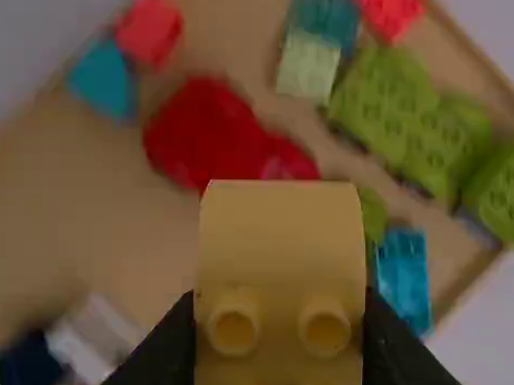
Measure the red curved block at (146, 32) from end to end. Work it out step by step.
Actual size ≈ 3.5 cm
Endpoints: (132, 59), (164, 0)
Size in the image = √((164 − 132)² + (59 − 0)²) = 67 px
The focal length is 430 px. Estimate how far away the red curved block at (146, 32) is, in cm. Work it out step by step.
Depth = focal length × actual size / size in the image = 430 × 3.5 / 67 = 22.5 cm
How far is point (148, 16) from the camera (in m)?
0.224
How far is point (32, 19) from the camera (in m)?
0.248
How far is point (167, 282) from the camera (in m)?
0.253
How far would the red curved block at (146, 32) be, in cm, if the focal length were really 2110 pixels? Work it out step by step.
Depth = focal length × actual size / size in the image = 2110 × 3.5 / 67 = 110.2 cm
